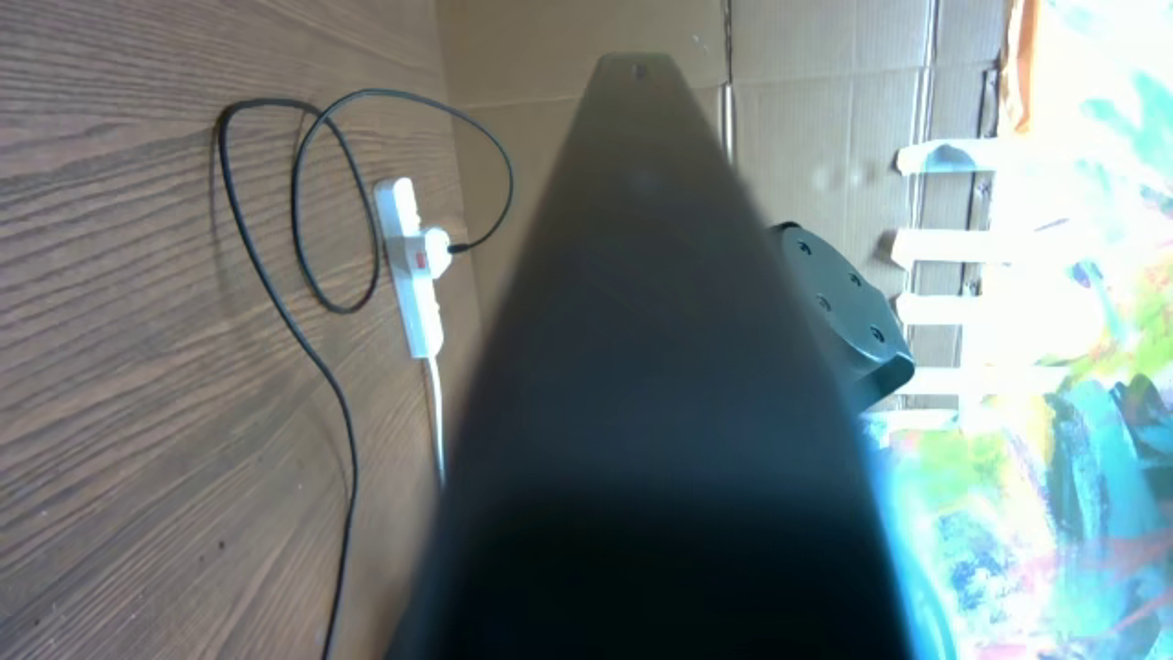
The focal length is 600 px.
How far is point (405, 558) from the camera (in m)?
0.640
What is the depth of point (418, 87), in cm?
80.4
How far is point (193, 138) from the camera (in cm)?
36.1
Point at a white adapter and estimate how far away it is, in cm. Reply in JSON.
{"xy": [416, 248], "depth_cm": 64.4}
